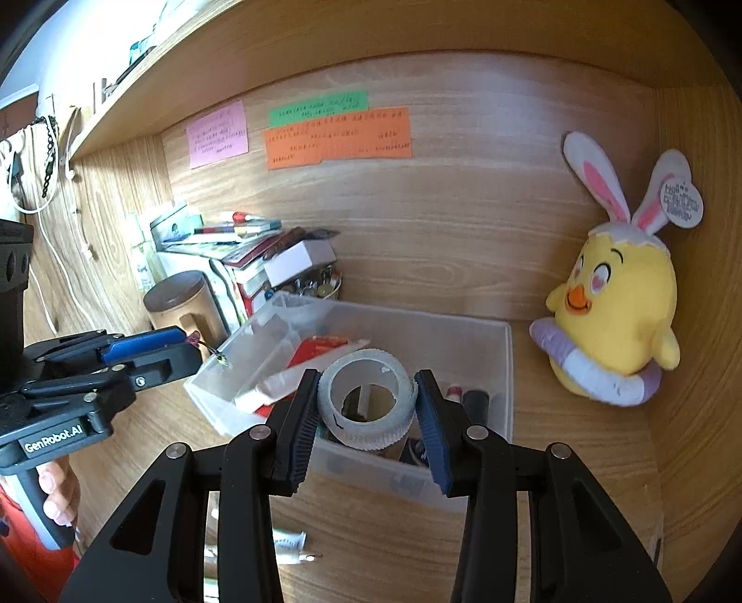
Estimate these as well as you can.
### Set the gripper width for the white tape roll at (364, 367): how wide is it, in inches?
Somewhere near 1.4 inches.

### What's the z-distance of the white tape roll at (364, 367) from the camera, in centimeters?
The depth is 11.5 centimeters.

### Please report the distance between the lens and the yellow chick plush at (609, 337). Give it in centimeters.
It's roughly 17.7 centimeters from the lens.

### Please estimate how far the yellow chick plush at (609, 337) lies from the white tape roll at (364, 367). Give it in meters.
Best guess: 0.215 meters.

